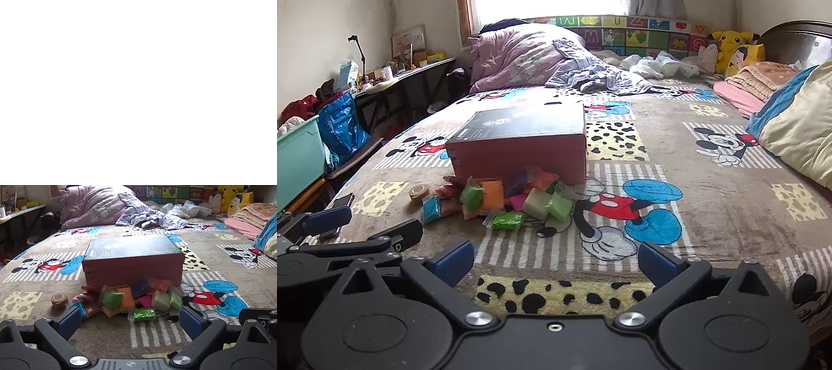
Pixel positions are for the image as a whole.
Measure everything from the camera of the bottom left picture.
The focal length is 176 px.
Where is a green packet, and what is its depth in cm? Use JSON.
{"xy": [144, 314], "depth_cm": 40.3}
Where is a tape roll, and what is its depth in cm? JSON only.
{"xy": [59, 298], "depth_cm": 44.5}
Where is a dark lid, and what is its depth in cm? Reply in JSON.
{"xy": [132, 254], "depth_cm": 48.6}
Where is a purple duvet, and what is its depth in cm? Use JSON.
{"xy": [97, 204], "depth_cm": 142.0}
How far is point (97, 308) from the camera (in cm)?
42.7
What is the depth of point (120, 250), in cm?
51.8
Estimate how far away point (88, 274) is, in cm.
48.3
